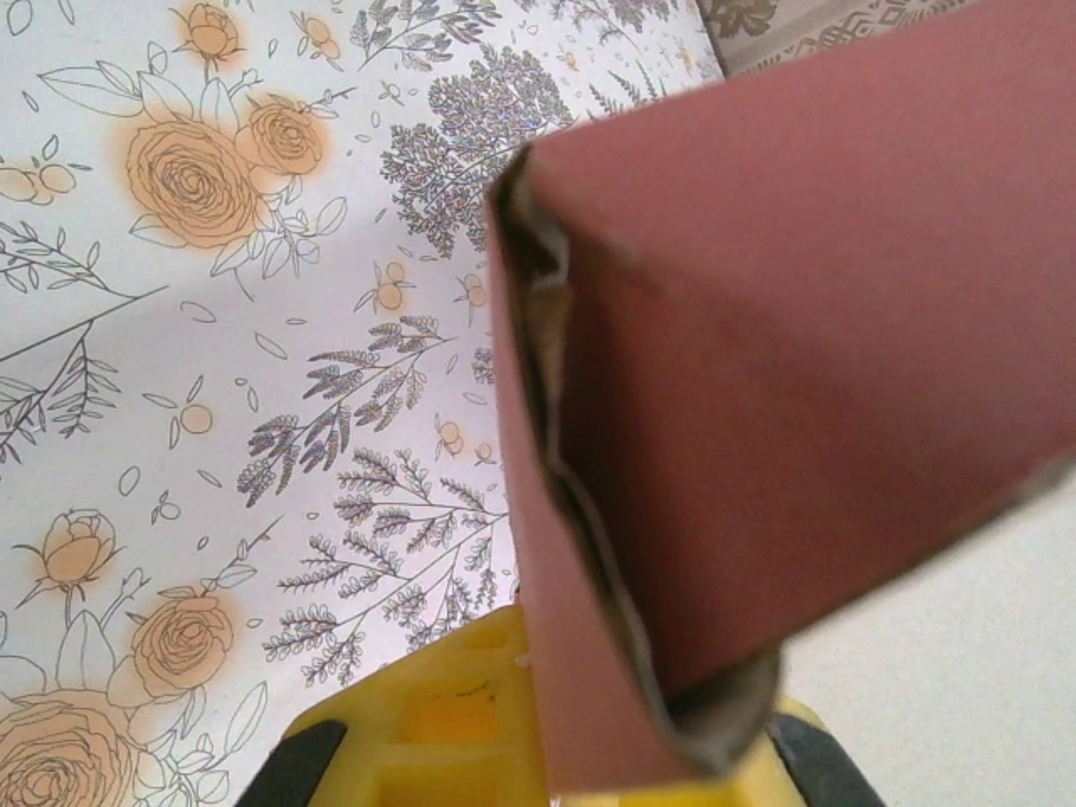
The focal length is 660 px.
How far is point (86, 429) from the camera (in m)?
0.178
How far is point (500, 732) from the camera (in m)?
0.064
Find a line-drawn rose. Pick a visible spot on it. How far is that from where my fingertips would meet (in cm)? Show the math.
Where the fingertips would meet: at (556, 644), depth ~ 9.4 cm
Line-drawn rose: at (189, 175), depth ~ 21.0 cm
Forward = object depth - fingertip depth = 21.0 - 9.4 = 11.6 cm
Right of the fingertips ~ -11.6 cm
Down from the fingertips ~ -10.8 cm
Distance = sqrt(forward**2 + right**2 + down**2) = sqrt(11.6**2 + (-11.6)**2 + (-10.8)**2) = 19.6 cm
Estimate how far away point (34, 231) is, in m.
0.177
